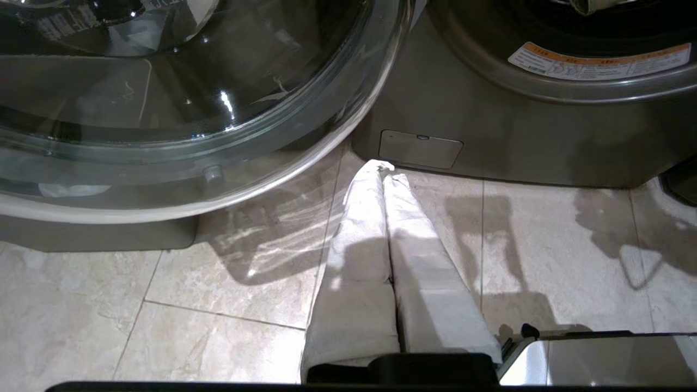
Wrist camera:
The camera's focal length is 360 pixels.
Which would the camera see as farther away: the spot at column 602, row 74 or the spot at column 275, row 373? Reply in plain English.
That's the spot at column 275, row 373.

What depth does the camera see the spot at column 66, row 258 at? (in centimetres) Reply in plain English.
About 74.4 cm from the camera.

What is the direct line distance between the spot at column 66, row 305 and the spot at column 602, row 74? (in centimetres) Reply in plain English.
Approximately 104.5 cm.

